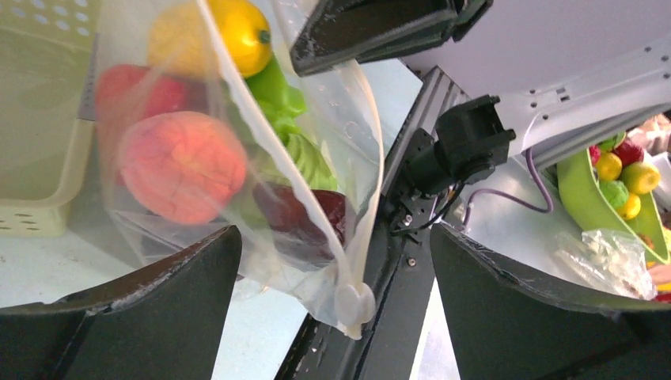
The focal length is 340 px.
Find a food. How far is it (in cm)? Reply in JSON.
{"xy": [642, 177], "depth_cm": 79.1}
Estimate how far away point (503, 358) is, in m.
0.083
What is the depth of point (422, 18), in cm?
16.0
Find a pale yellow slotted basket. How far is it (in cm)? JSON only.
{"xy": [47, 27], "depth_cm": 29.9}
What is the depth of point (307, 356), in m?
0.316
